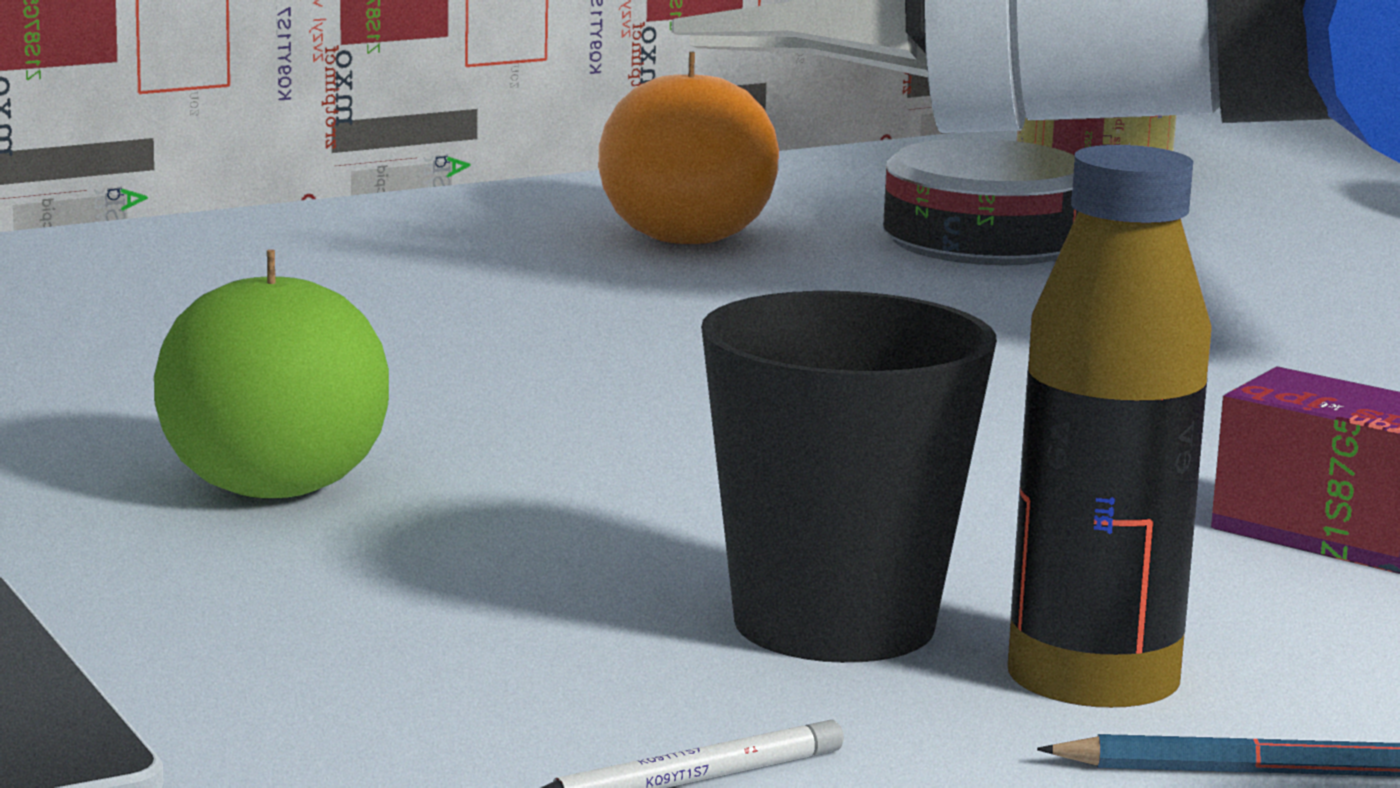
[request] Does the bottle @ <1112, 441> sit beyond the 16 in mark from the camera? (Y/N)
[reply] Y
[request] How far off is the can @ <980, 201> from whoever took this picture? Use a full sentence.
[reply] The can @ <980, 201> sits 46.8 in from the camera.
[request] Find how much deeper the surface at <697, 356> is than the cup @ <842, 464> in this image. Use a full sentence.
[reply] Along the depth axis, the surface at <697, 356> lies beyond the cup @ <842, 464> by 11.5 in.
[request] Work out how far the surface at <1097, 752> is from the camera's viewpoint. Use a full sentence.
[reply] By my estimate, the surface at <1097, 752> is 28.9 in from the camera.
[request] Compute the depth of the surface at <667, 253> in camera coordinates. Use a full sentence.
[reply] The scene depth at the surface at <667, 253> is 47.3 in.
